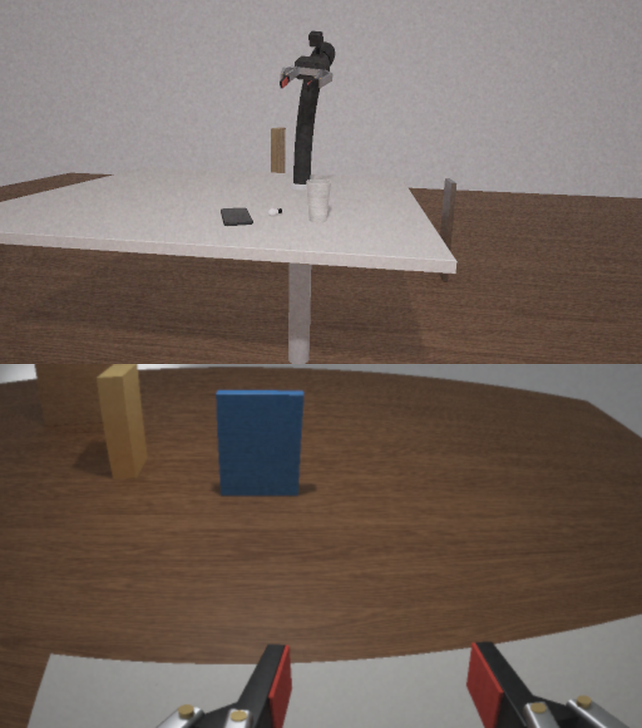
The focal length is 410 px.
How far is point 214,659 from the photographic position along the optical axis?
1393 mm

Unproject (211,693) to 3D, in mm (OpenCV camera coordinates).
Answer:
(-145, 195, 504)

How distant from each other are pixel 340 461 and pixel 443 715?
2.233 metres

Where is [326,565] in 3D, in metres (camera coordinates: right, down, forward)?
(0.021, 0.086, 1.822)

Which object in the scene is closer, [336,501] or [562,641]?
[562,641]

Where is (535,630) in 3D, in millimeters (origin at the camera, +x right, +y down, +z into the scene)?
(908, 377, 1562)

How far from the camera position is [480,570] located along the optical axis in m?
1.849

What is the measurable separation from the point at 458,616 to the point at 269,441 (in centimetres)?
123.3

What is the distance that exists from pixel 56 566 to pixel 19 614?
0.318 metres

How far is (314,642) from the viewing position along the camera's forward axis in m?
1.488

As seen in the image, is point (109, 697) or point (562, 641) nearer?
point (109, 697)

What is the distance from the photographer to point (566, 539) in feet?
6.867

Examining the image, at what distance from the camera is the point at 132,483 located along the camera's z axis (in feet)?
7.302

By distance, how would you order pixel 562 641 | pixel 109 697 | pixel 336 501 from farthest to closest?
pixel 336 501, pixel 562 641, pixel 109 697

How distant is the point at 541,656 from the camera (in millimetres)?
571

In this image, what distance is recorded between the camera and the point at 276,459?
2083 millimetres

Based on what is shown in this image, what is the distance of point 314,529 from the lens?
6.625ft

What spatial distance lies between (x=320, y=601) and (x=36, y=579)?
1.300 m

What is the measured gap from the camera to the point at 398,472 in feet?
8.319

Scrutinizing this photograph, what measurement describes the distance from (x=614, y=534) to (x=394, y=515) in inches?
58.63

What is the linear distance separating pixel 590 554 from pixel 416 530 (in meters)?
1.048

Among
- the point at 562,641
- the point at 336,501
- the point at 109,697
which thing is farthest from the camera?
the point at 336,501
